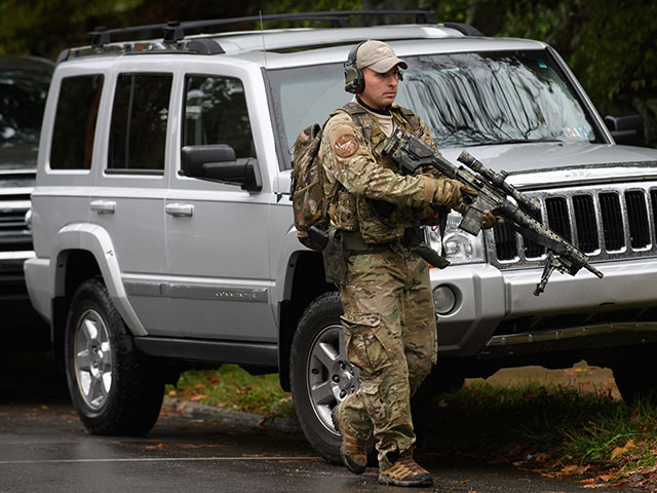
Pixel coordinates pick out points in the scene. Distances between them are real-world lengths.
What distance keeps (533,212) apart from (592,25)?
9506 millimetres

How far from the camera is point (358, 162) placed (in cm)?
1302

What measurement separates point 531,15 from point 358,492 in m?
13.1

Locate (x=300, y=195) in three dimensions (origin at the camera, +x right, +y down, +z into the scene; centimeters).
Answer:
(-13, -24, 1365)

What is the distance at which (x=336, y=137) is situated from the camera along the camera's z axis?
13234 millimetres

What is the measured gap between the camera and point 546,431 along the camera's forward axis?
1575cm

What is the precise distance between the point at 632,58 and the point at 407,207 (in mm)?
9216

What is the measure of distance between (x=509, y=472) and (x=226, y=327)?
2403 mm

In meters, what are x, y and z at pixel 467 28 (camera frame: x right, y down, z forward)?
(0.88, -1.38, 18.62)

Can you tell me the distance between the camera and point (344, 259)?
13523 mm

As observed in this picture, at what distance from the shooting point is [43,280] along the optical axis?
19.6m

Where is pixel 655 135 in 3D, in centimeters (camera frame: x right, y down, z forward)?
(271, -92, 2439)

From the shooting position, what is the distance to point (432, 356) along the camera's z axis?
13625mm

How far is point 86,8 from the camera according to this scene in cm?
3712

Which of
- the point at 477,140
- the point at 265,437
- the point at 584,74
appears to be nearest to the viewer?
the point at 477,140

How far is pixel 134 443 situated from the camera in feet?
59.3

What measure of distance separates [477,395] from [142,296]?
263cm

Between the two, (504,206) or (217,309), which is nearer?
(504,206)

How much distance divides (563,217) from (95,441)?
16.0ft

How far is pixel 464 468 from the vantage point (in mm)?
15094

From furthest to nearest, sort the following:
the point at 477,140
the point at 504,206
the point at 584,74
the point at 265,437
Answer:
the point at 584,74, the point at 265,437, the point at 477,140, the point at 504,206
